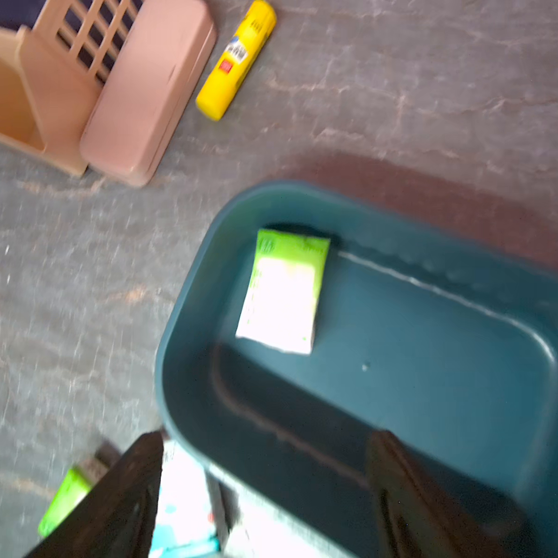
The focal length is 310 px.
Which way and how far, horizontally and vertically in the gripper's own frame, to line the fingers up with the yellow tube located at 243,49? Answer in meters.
It's 0.017 meters to the left and 0.128 meters up.

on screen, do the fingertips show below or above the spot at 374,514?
In the photo, the fingertips are above the spot at 374,514.

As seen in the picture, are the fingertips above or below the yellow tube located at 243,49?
The fingertips appear below the yellow tube located at 243,49 in the picture.

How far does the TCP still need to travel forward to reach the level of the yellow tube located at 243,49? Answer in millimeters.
It's 253 millimeters.

